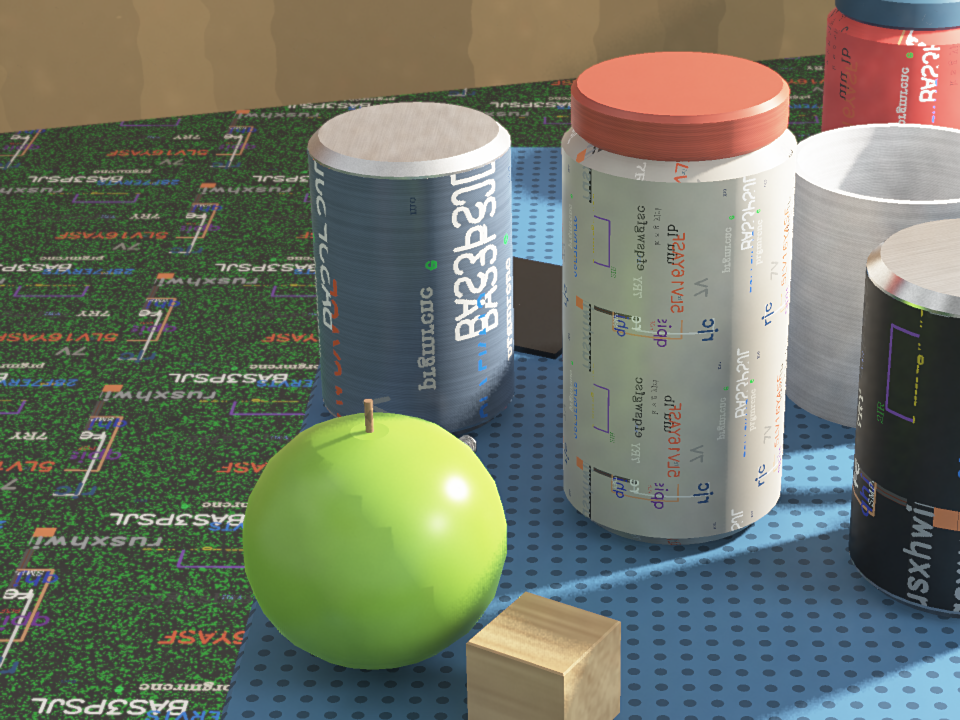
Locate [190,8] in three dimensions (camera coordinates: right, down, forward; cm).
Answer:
(-52.5, -63.7, 379.4)

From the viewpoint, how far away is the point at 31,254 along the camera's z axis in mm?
3277

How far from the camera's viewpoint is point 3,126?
380.3 cm

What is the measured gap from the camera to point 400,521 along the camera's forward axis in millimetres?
603

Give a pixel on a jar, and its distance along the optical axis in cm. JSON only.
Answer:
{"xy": [676, 294], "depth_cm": 66.1}

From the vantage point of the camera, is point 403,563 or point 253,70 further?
point 253,70

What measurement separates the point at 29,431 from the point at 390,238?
2067mm

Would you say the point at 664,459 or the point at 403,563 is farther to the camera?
the point at 664,459

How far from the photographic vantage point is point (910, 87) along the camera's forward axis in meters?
0.932

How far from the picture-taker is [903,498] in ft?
2.135

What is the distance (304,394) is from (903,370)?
220.4cm

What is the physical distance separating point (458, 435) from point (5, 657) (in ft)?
5.166

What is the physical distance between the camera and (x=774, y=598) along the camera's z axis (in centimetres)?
67.5

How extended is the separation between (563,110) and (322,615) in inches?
129.73

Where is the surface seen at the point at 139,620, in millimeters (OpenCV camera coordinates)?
(-375, 287, 2308)

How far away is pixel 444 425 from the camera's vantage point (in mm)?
774

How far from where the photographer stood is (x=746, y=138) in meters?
0.647

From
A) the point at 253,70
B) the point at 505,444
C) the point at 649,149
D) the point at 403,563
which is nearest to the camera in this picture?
the point at 403,563
